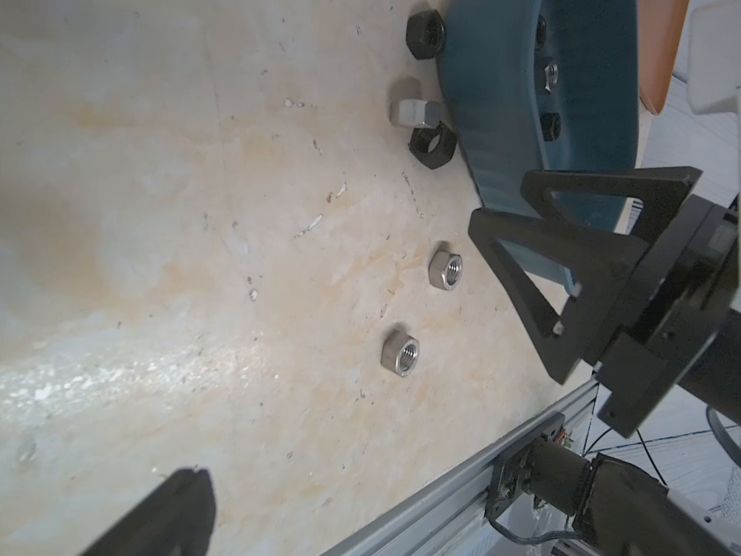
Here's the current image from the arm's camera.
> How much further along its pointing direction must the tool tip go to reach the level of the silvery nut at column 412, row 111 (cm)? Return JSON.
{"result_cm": 16.0}
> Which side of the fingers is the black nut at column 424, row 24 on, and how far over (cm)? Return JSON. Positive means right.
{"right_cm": 1.8}
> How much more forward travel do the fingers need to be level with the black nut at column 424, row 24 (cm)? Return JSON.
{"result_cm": 18.1}
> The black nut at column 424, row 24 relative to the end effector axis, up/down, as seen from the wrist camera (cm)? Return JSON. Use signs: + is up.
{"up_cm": 8.4}
